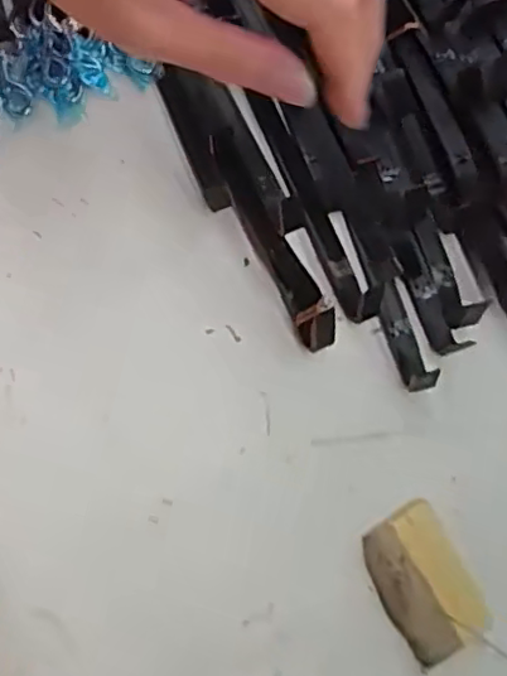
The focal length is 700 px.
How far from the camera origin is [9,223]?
1.079ft

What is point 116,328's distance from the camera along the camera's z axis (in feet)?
1.114

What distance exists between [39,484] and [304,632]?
5.03 inches

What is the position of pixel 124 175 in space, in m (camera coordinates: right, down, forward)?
(-0.065, -0.081, 0.343)

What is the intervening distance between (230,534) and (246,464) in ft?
0.096

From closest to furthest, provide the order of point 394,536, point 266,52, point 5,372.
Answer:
point 266,52 < point 5,372 < point 394,536

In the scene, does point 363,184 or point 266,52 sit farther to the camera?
point 363,184

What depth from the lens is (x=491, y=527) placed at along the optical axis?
0.374 m

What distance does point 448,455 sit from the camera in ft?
1.220

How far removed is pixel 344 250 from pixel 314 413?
79mm

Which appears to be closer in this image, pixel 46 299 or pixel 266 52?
pixel 266 52

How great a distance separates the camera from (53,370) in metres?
0.330

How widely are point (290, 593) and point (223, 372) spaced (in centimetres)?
9.4

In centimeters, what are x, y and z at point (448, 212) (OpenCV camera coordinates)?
(9.7, -6.7, 37.8)

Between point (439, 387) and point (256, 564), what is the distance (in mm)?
118

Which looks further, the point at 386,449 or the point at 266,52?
the point at 386,449

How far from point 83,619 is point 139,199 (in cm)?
18.3

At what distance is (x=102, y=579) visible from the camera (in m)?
0.325

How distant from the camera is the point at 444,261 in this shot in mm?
375

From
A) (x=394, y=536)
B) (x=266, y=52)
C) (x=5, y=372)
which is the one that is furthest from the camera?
(x=394, y=536)

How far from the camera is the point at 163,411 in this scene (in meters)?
0.341

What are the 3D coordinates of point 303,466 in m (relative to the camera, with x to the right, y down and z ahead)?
(0.019, 0.053, 0.354)

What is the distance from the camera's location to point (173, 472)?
0.338m
